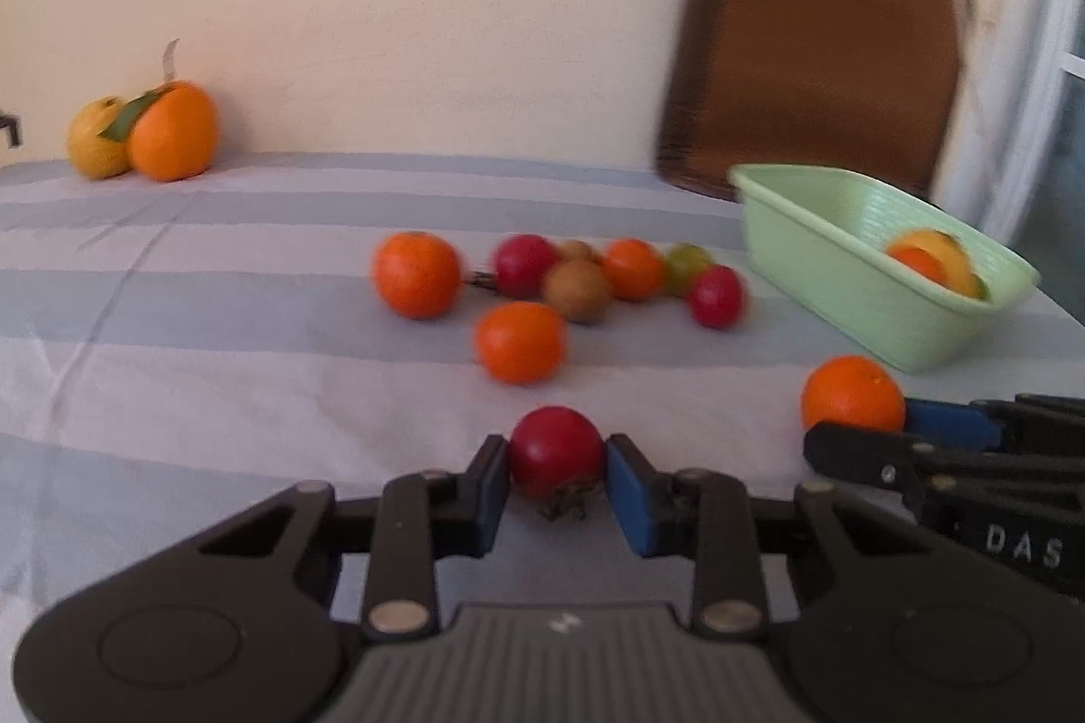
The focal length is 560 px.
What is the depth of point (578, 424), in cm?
15.0
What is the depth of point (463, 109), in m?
0.462
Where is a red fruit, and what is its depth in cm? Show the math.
Position in the image: (555, 453)
Opposite edges: (541, 408), (566, 486)
Size in pixels = sqrt((566 - 541)^2 + (486 - 408)^2) = 82 px
True size ≈ 2.2 cm
Depth = focal length * true size / size in pixels = 560 * 2.2 / 82 = 15.0 cm
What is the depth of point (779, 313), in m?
0.284
